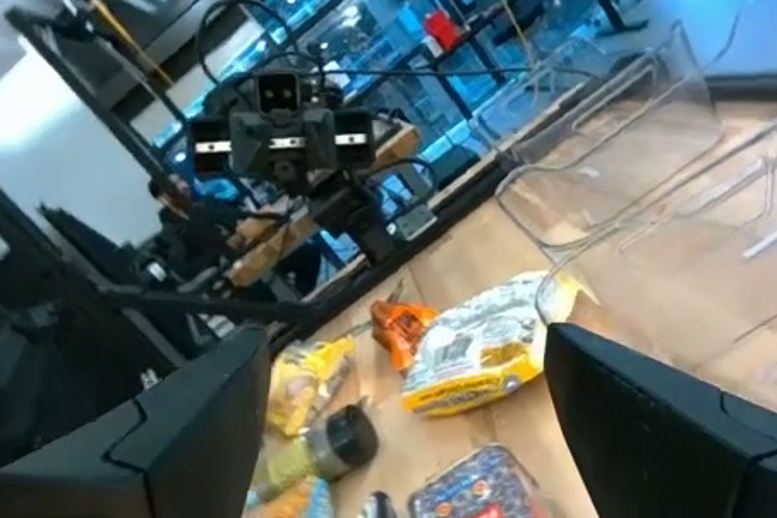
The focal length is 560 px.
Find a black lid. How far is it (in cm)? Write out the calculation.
Position in the image: (349, 427)
Edge pixels: (338, 409), (364, 462)
Size in the image = √((364 - 338)² + (462 - 409)²) = 59 px
Real size ≈ 4.5 cm
Distance from the camera = focal length · real size / size in the image = 560 · 4.5 / 59 = 42.7 cm
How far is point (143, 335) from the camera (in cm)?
77.7
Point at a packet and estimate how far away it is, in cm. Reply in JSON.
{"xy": [482, 343], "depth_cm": 39.4}
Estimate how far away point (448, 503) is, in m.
0.286
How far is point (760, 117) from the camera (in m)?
0.463
